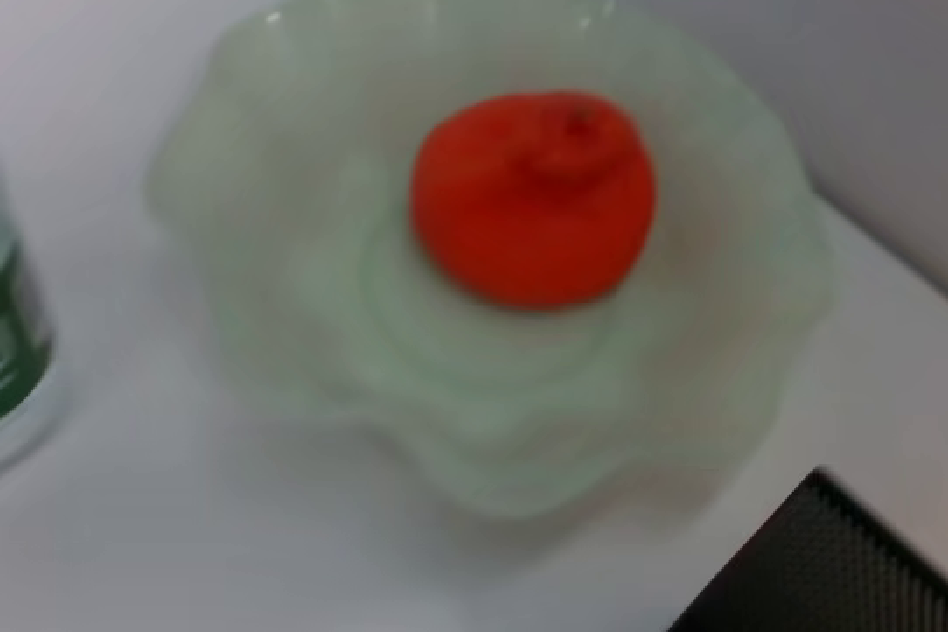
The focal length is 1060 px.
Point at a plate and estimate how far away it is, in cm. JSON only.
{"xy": [230, 84], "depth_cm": 34.4}
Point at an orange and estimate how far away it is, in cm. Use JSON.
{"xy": [534, 198], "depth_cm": 34.7}
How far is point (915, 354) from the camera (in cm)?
40.8
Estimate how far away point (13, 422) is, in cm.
29.7
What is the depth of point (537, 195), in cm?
34.7
